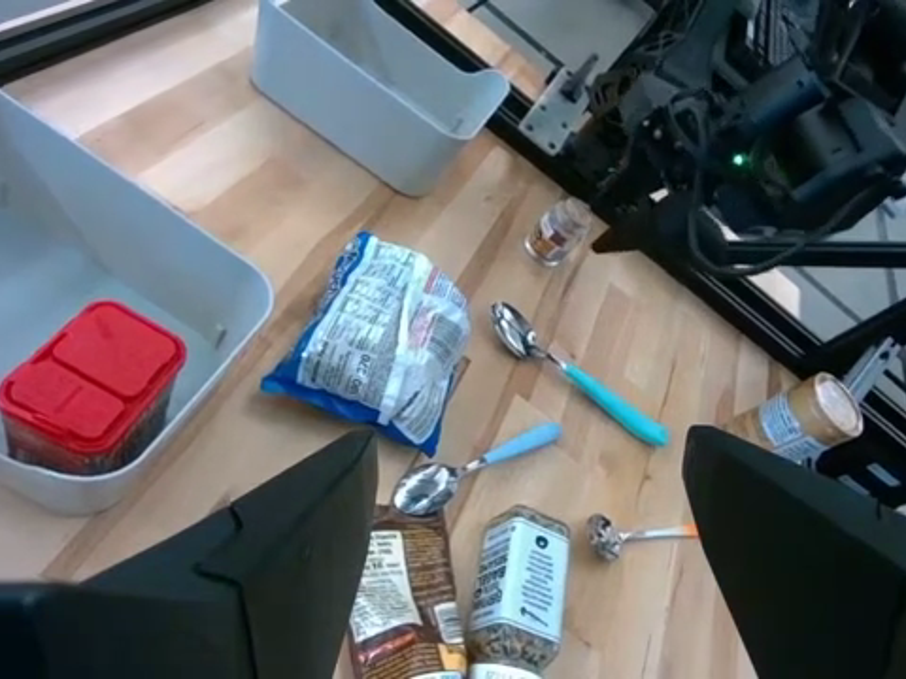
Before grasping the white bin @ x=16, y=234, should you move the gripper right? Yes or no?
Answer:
No.
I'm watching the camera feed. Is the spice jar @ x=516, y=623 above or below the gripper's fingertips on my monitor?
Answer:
Below.
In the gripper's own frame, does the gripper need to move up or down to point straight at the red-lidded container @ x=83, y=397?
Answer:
Down.
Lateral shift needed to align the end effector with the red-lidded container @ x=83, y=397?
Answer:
Left by 17 cm.
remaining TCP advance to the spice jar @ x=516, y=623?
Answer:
17 cm.
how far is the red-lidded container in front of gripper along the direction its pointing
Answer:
13 cm.
